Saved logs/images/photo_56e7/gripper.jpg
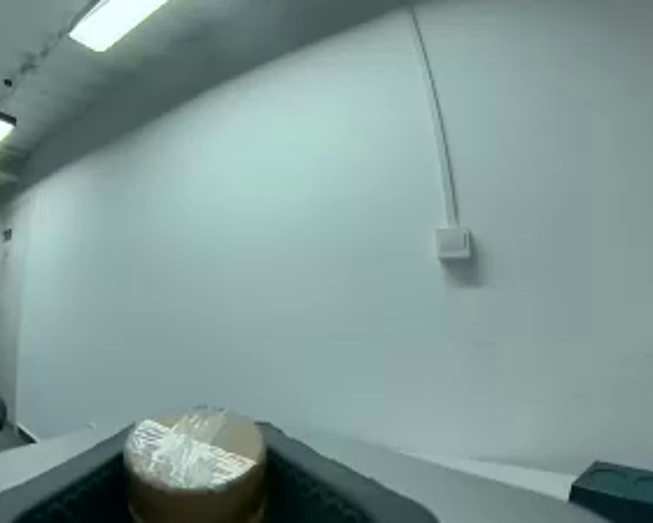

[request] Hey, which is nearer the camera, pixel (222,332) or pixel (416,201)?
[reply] pixel (416,201)
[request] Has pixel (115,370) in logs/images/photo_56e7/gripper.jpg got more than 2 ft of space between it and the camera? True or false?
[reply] true
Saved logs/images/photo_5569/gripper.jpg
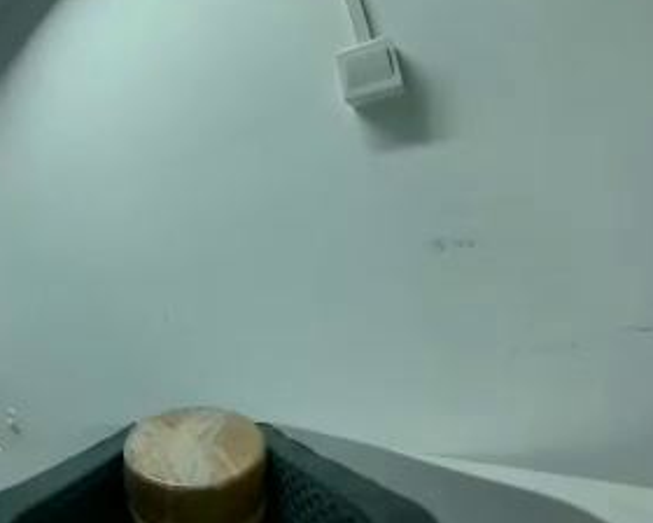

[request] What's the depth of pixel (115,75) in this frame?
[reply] 2.5 ft
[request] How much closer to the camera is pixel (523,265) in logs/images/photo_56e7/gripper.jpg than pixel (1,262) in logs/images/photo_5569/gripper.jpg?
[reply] 0.6 ft
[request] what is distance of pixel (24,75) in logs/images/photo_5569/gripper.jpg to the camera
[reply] 3.4 ft
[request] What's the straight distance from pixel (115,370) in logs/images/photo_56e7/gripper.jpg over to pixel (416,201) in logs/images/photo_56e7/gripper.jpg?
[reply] 5.5 ft
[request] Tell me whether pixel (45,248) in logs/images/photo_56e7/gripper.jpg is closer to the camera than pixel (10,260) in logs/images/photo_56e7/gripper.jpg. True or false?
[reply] true
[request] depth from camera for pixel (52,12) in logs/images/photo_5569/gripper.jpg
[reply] 3.0 ft
